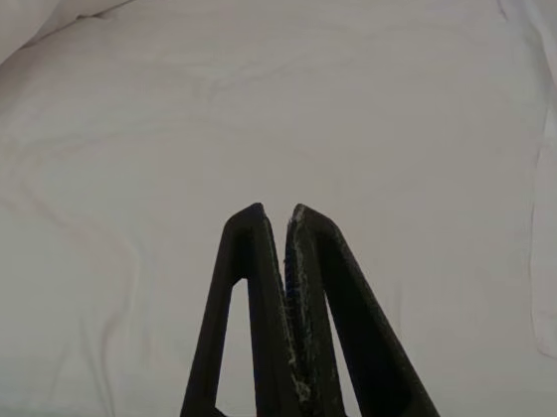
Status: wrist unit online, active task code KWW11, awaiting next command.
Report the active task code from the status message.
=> KWW11
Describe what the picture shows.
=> A black two-fingered gripper points over a plain, pale, slightly wrinkled cloth with nothing else lying on it.
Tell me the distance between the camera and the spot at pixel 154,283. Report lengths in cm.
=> 44.3
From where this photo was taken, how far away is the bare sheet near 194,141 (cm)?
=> 57.8
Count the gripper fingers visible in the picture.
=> There are two gripper fingers.
